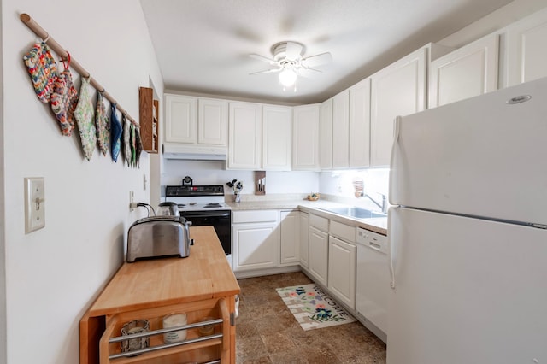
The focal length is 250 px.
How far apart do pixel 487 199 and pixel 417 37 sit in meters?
1.64

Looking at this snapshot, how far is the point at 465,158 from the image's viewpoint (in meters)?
1.05

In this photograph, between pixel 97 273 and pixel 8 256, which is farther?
pixel 97 273

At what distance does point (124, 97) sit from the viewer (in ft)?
4.18

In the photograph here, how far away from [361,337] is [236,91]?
308cm

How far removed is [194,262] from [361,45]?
2.16 metres

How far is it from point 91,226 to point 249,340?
1.58 m

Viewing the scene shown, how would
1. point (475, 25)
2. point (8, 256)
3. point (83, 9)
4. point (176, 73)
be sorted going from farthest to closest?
point (176, 73)
point (475, 25)
point (83, 9)
point (8, 256)

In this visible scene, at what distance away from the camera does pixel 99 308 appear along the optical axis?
0.82 m

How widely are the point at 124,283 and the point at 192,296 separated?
33 cm

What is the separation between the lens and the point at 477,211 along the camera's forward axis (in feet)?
3.31

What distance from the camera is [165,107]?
118 inches

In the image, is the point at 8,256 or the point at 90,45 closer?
the point at 8,256

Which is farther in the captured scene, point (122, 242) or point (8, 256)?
point (122, 242)

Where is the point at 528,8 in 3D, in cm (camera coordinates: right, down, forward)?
(155, -106, 149)

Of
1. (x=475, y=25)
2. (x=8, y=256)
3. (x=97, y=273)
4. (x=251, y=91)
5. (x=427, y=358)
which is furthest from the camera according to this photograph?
(x=251, y=91)

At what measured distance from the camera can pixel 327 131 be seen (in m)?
3.16

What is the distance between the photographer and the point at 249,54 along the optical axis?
7.44 feet

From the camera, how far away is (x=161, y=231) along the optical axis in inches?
50.8

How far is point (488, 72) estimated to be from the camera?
1476mm

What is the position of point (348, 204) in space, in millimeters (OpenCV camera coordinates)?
(962, 291, 3160)

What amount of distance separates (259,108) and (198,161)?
3.61 ft

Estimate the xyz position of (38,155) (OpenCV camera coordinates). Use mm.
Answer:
(-528, -59, 553)
